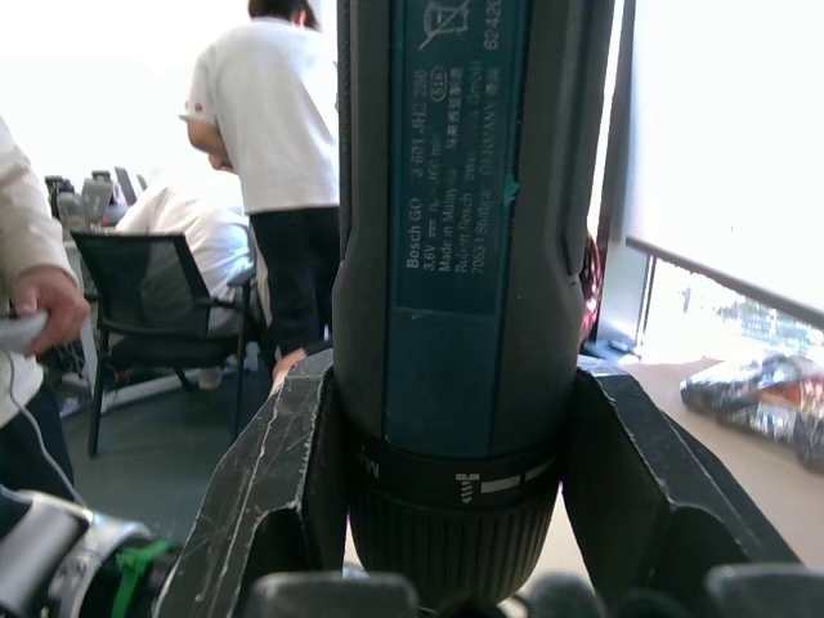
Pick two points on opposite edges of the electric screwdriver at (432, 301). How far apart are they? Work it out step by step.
True size ≈ 3.4 cm
Endpoints: (333, 300), (582, 305)
Size in pixels = √((582 − 333)² + (305 − 300)²) = 249 px
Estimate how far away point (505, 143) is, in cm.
6.0
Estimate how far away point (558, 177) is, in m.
0.062
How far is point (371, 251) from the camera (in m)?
0.065
